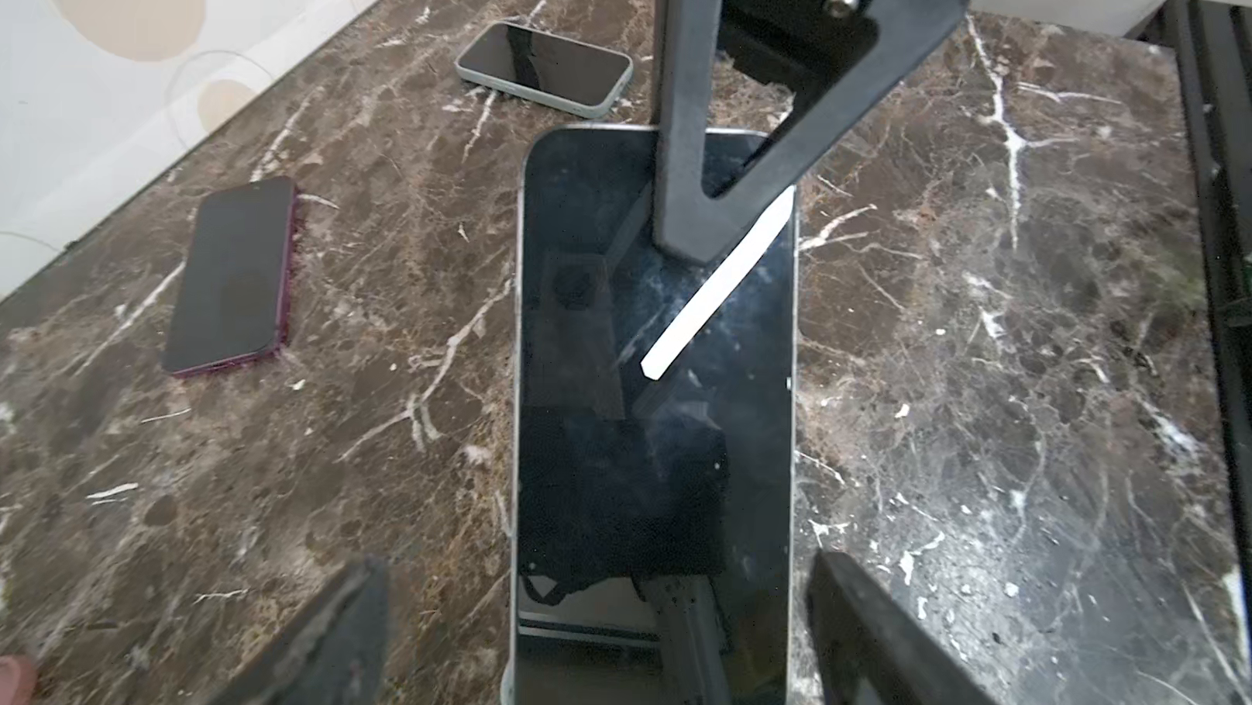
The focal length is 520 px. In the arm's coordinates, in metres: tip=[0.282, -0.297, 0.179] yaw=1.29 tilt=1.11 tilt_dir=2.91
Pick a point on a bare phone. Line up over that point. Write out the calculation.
Bare phone: pixel (228, 326)
Spot straight below the gripper: (610, 616)
Error right in the image ≈ -0.247 m
Error up in the image ≈ 0.164 m
Image right, in the arm's axes = (cos(yaw), sin(yaw)) = (cos(1.29), sin(1.29)) = (0.277, 0.961)
Image up, in the arm's axes = (-sin(yaw), cos(yaw)) = (-0.961, 0.277)
Move = error right × image right + error up × image up = -0.247 × (0.277, 0.961) + 0.164 × (-0.961, 0.277) = (-0.226, -0.192) m
Target = tip + move = (0.282, -0.297) + (-0.226, -0.192) = (0.056, -0.489) m
Distance to move = √((-0.226)² + (-0.192)²) = 0.297 m
Lined up before moving (within 0.02 m)? 0.297 ≥ 0.02, so no
